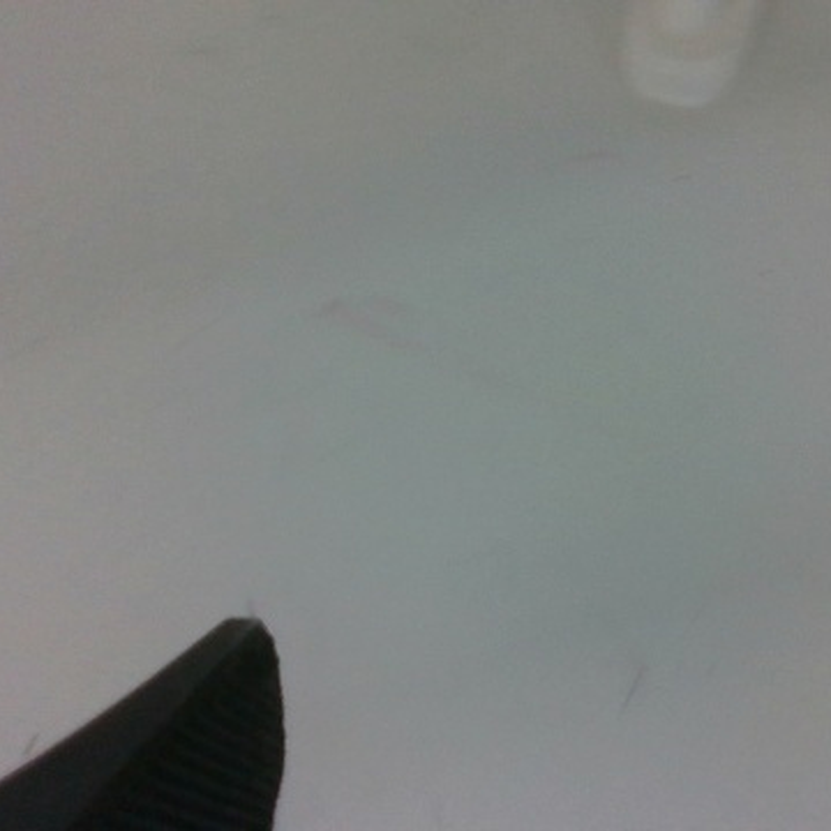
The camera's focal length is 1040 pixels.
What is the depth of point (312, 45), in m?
0.45
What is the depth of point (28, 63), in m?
0.46
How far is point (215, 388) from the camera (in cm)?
41.0
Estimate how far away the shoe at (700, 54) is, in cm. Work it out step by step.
Physical size ≈ 5.2 cm
Opposite edges: (622, 54), (746, 54)
Size in pixels = 746 - 622 = 124 px
Depth = focal length · physical size / size in pixels = 1040 · 5.2 / 124 = 43.6 cm
